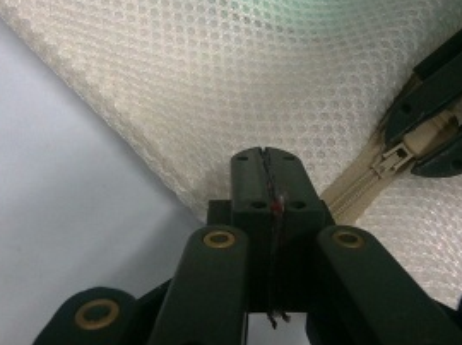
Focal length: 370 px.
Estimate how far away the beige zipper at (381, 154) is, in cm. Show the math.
Physical span ≈ 1.4 cm
Opposite edges: (370, 141), (398, 173)
Span in the image = √((398 − 370)² + (173 − 141)²) = 43 px
Distance from the camera = focal length × physical span ÷ span in the image = 370 × 1.4 ÷ 43 = 12.0 cm
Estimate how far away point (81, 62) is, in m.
0.121
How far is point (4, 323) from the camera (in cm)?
9.6
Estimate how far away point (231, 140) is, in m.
0.121
